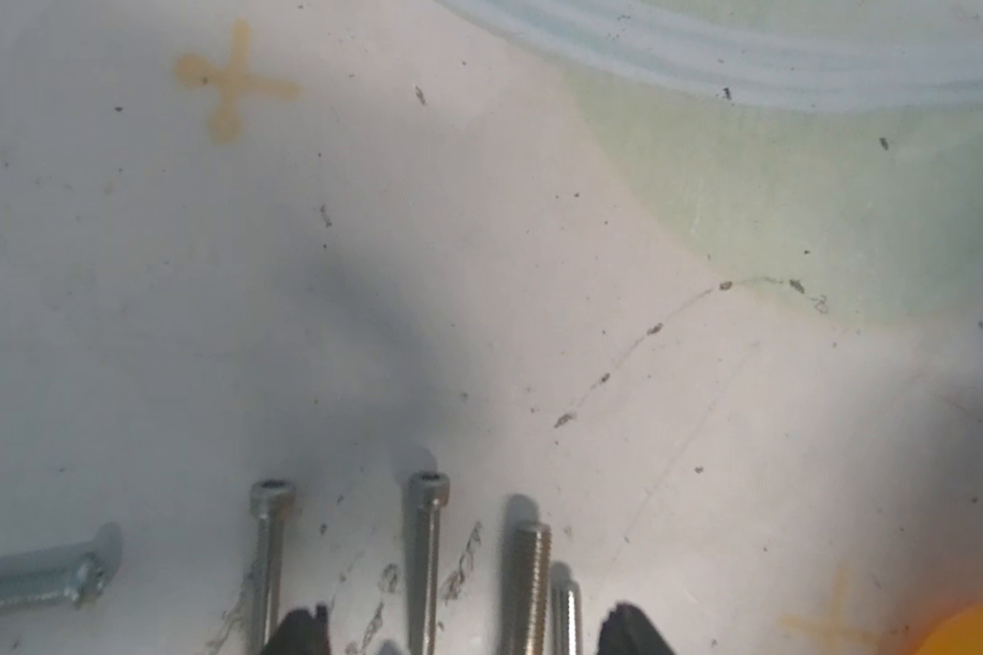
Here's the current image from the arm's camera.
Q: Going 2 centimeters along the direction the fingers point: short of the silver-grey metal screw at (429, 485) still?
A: Yes.
